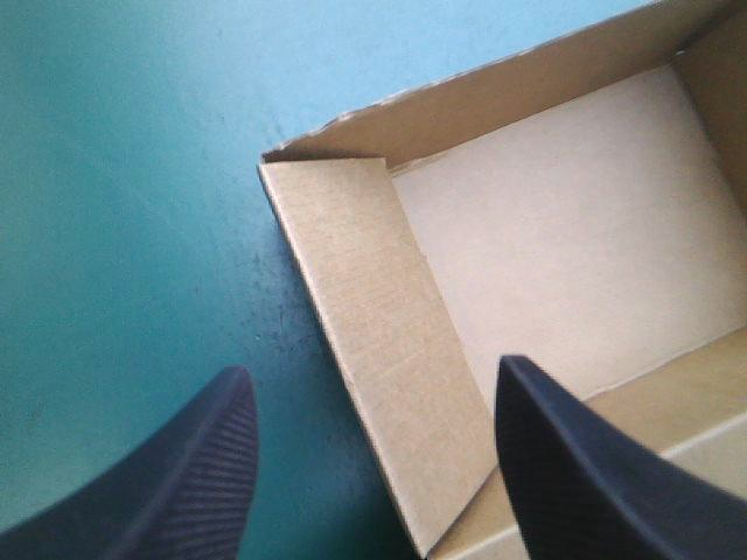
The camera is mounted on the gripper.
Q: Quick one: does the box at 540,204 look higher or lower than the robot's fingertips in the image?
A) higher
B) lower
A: A
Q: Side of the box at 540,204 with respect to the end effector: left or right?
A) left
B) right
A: B
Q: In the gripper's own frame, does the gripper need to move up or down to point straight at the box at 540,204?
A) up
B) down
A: B
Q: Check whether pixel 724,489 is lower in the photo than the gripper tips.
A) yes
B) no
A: A
